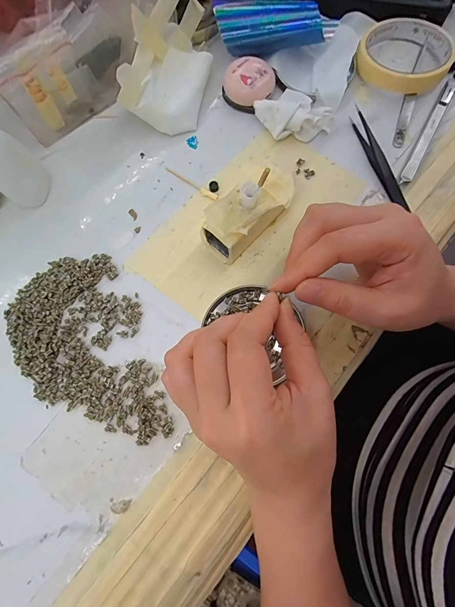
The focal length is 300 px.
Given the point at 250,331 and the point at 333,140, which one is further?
the point at 333,140

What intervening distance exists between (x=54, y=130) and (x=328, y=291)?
11.75 inches

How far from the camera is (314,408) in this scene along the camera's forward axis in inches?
6.32

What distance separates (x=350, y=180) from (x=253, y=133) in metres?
0.103

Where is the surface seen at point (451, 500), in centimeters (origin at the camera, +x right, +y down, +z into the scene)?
(14.9, 13.0, 19.9)

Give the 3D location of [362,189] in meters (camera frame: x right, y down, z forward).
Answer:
(0.123, -0.104, 0.274)

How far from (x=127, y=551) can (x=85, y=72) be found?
383 millimetres

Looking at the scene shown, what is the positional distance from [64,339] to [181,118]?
23.0cm

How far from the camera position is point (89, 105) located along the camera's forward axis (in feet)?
0.966

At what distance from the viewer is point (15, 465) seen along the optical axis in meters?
0.221

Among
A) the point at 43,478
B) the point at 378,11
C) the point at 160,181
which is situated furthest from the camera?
the point at 378,11

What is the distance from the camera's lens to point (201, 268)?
258 mm

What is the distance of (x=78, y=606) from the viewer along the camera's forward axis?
7.70 inches

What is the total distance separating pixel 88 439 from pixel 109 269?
5.27 inches

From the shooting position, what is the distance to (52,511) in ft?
0.700

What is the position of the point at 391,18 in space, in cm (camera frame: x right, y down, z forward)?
(16.6, -28.9, 30.5)

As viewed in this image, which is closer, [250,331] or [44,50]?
[250,331]

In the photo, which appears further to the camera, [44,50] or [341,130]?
[341,130]

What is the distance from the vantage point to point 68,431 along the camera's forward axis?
22.6 centimetres

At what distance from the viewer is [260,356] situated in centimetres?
14.7

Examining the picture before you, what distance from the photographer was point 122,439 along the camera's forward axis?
8.81 inches

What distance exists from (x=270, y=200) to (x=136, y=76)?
0.166 metres

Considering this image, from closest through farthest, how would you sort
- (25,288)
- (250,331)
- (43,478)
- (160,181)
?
1. (250,331)
2. (43,478)
3. (25,288)
4. (160,181)
